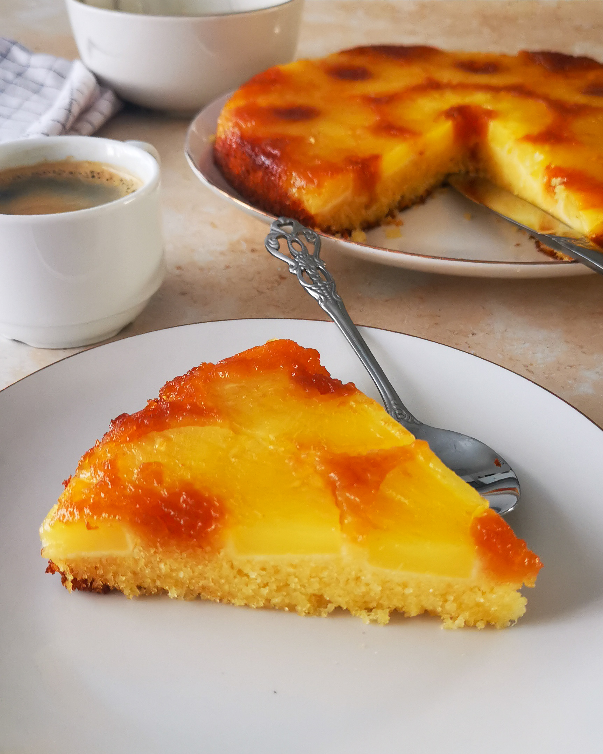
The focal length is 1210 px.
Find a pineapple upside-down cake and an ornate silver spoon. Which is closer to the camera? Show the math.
Pineapple upside-down cake: pixel (281, 502), depth ≈ 32.4 cm
Ornate silver spoon: pixel (438, 439), depth ≈ 35.8 cm
Compare the depths: 32.4 < 35.8
Closer: pineapple upside-down cake
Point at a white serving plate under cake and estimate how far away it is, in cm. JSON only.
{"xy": [420, 230], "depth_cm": 50.1}
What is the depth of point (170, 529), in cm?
32.8
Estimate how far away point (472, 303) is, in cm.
45.9
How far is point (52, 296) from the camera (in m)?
0.406
